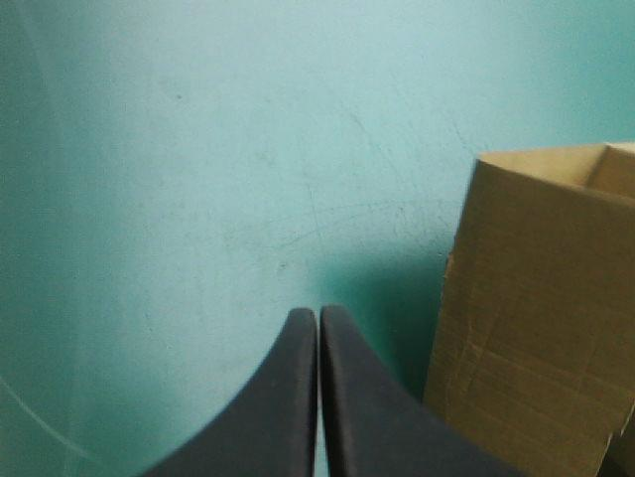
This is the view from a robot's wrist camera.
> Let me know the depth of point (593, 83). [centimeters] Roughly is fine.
54 cm.
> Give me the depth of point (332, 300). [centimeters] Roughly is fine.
34 cm.
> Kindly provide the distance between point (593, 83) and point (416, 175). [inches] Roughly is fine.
11 in.
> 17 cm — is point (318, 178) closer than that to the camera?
No.
